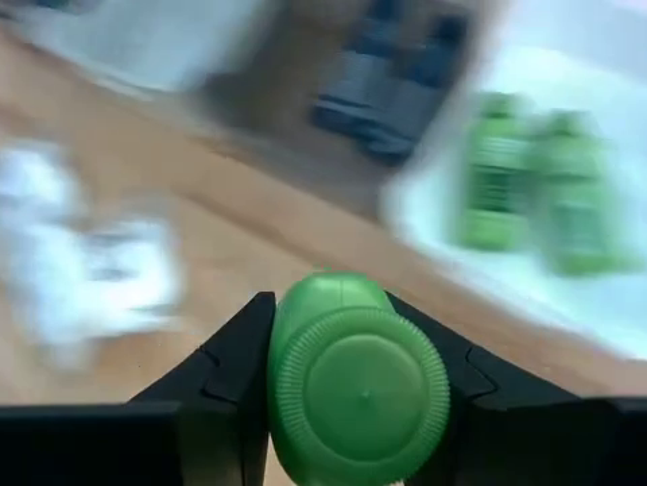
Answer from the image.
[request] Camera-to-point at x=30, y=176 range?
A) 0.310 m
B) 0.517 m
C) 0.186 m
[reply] A
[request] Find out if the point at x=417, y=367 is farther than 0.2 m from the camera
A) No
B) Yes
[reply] A
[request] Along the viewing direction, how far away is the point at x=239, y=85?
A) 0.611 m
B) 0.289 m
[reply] B
